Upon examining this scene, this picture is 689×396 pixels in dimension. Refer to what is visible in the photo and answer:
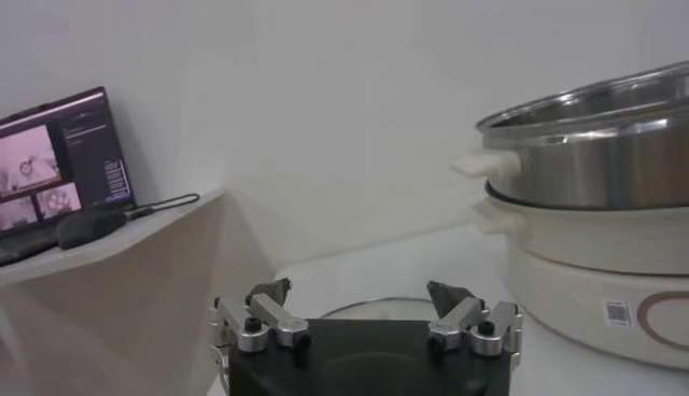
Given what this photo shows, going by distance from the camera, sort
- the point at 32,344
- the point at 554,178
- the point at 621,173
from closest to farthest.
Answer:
the point at 621,173
the point at 554,178
the point at 32,344

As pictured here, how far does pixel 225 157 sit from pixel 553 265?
0.638 meters

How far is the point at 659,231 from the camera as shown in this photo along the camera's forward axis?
0.264 m

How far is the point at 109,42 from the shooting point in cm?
72.7

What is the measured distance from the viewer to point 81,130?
74.5 centimetres

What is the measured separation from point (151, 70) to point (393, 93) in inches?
19.81

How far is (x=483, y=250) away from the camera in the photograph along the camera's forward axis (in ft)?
1.950

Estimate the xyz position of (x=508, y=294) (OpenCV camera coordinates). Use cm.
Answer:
(21.3, 12.4, 46.2)

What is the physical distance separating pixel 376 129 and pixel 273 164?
0.739 ft

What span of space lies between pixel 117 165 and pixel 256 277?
1.246 feet

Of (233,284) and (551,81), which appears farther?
(233,284)

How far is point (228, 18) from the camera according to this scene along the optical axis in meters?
0.695

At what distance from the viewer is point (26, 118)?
2.492 feet

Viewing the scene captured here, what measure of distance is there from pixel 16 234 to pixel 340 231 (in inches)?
28.80

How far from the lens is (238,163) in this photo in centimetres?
75.4

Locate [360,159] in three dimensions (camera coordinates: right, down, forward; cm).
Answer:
(2.8, -8.1, 72.9)

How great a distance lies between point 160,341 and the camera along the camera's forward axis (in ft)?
2.861

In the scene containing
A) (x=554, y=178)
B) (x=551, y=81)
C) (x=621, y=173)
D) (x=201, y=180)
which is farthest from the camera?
(x=201, y=180)

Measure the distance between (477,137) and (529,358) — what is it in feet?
1.489

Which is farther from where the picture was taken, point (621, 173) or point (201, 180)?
point (201, 180)

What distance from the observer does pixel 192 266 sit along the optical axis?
2.682 feet

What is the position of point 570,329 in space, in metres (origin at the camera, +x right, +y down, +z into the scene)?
(0.217, 0.126, 0.340)

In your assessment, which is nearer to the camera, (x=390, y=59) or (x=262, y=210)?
(x=390, y=59)
